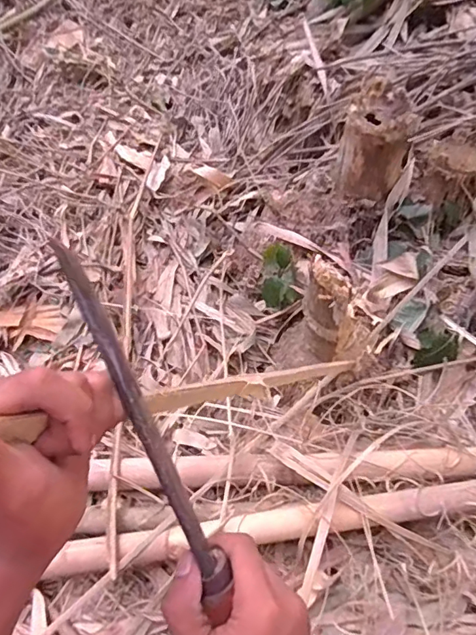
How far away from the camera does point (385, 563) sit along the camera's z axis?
0.692 metres

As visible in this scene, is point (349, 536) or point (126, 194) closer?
point (349, 536)

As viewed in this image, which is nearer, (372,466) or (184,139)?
(372,466)

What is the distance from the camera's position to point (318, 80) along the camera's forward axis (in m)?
1.301

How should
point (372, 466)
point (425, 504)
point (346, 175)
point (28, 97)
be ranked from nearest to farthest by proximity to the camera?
point (425, 504) < point (372, 466) < point (346, 175) < point (28, 97)

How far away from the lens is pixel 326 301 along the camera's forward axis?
73.4 cm

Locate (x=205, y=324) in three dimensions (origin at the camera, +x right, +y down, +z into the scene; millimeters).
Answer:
(-69, 15, 1035)

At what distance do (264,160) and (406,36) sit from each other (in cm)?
54.3

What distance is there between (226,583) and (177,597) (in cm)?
3.1

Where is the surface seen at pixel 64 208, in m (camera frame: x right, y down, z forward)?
(-0.447, -0.280, 1.265)

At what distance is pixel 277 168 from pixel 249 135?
172 mm

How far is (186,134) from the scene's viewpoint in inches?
57.04

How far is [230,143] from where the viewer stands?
4.566ft

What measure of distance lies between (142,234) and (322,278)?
2.053 ft

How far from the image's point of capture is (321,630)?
25.35 inches

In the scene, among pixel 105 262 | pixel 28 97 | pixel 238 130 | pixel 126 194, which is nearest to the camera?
pixel 105 262

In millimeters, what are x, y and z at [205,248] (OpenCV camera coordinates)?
(-79, -165, 1183)

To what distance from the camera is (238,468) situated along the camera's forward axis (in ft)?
2.418

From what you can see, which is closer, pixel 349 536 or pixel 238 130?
pixel 349 536

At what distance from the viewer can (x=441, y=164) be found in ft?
3.080

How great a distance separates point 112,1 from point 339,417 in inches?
83.17

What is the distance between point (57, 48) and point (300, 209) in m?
1.273

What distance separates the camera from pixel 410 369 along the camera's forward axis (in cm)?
86.0
